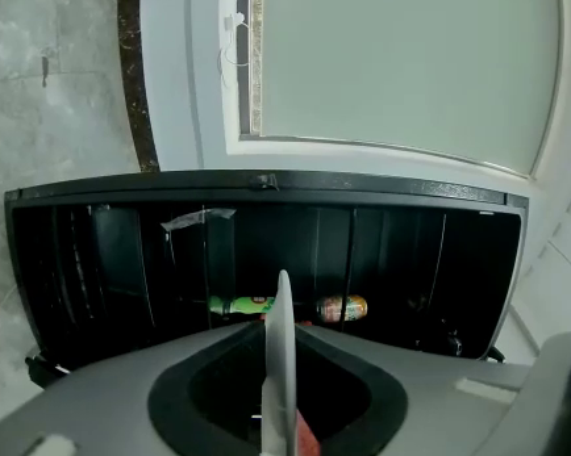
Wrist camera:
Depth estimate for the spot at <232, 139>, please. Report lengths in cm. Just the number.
75.6
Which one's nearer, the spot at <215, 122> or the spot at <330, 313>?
spot at <330, 313>
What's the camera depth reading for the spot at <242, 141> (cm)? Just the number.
84.0
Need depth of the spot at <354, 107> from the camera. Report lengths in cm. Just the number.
76.2
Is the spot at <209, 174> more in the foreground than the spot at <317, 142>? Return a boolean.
True
